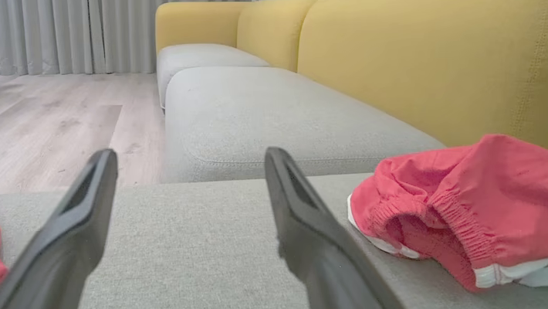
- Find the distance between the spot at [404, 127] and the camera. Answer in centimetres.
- I'd estimate 92.2cm.
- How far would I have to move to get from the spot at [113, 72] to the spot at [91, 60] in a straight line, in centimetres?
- Roughly 23.2cm.
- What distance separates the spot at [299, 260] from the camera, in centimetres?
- The spot at [299, 260] sits about 8.5cm away.
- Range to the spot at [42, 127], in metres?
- Depth: 1.779m.
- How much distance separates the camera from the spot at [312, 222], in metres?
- Maybe 0.081m.
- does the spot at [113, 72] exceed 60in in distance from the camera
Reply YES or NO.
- YES
